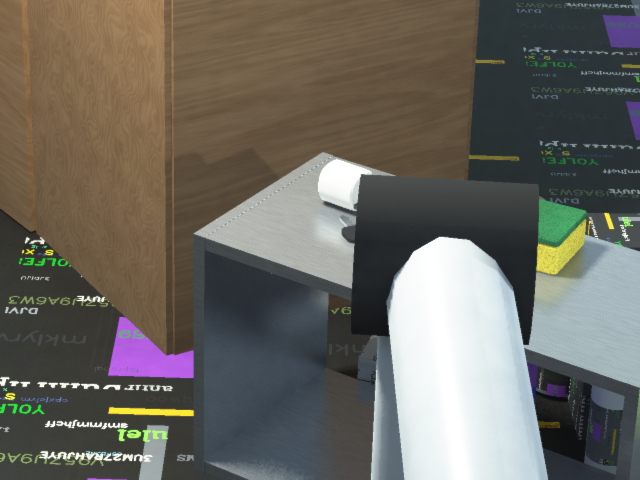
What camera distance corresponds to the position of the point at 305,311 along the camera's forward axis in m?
2.03

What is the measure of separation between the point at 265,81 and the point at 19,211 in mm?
433

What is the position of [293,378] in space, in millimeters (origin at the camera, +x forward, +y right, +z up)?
(2045, -25, -133)

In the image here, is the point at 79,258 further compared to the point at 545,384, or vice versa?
the point at 79,258

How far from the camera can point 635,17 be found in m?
2.96

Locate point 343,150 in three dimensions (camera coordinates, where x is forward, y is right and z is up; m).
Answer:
(2.138, 0.024, 0.090)

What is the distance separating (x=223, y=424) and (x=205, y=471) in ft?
0.15

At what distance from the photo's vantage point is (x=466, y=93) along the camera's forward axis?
219.5 centimetres

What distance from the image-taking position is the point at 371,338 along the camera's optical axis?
6.885ft

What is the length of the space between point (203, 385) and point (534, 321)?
0.34m

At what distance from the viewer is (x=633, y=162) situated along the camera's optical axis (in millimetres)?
2554

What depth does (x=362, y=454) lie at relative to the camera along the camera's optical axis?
1962 millimetres

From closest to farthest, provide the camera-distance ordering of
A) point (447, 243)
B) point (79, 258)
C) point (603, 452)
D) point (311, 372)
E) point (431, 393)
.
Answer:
1. point (431, 393)
2. point (447, 243)
3. point (603, 452)
4. point (311, 372)
5. point (79, 258)

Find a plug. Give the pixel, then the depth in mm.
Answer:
[341,184], 1874 mm

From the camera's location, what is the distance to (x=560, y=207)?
1.83 meters

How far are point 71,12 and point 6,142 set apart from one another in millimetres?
254

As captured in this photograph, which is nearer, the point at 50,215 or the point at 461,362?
the point at 461,362

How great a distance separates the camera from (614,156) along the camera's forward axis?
2.57m
